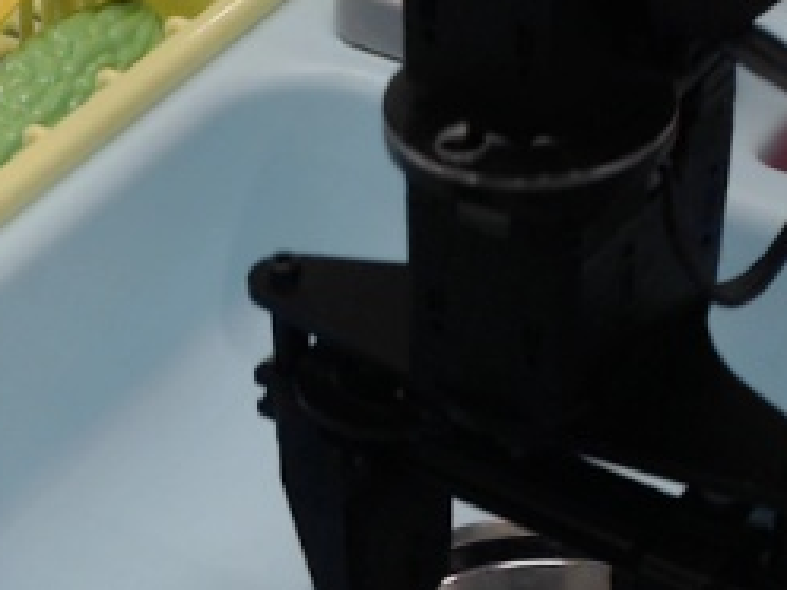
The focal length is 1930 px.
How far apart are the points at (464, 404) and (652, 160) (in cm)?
4.9
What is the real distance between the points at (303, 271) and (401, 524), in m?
0.05
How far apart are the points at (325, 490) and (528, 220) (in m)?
0.07
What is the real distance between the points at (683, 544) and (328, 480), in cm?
6.2
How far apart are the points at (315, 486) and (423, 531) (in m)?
0.03
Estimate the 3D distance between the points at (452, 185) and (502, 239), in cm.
1.5
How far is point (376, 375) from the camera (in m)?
0.31
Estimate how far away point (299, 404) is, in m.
0.31
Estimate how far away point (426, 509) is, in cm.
33.8
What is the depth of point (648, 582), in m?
0.28
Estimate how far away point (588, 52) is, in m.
0.24
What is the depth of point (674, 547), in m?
0.28
